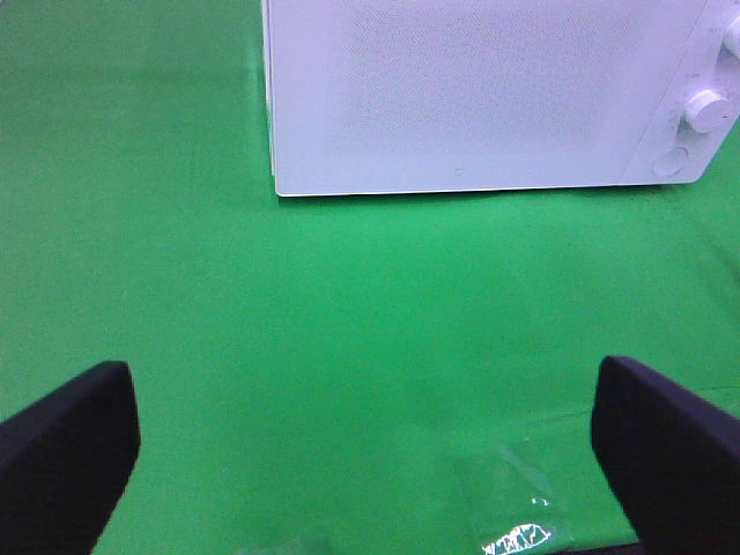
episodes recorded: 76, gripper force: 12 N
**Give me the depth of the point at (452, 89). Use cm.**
48 cm

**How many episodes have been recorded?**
76 episodes have been recorded.

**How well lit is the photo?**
Brightly and fairly evenly lit

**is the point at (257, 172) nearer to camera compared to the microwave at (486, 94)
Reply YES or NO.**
NO

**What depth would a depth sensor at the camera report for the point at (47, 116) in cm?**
62 cm

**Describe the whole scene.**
A white, box-shaped appliance with round knobs on its right side stands at the top of the view on a green surface. Two dark gripper fingers reach in from the left and right edges. Most of the surface between them is empty, with a shiny, clear patch near the bottom.

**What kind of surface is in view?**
It is a flat, plain green surface.

